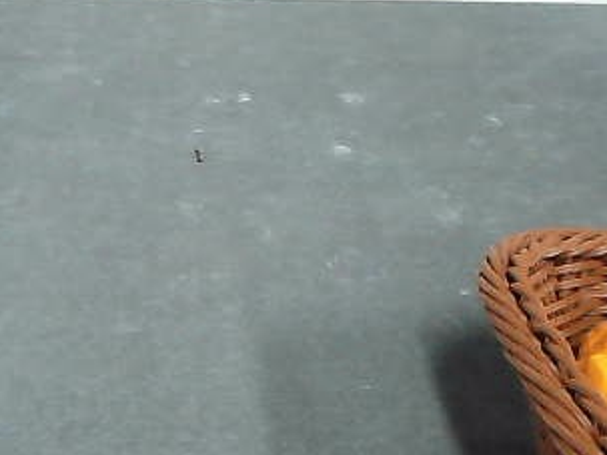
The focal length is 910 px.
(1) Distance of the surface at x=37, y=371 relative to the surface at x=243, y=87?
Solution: About 29.4 cm
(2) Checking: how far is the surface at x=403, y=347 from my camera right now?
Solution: About 35.4 cm
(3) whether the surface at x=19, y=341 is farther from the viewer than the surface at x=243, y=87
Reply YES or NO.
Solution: NO
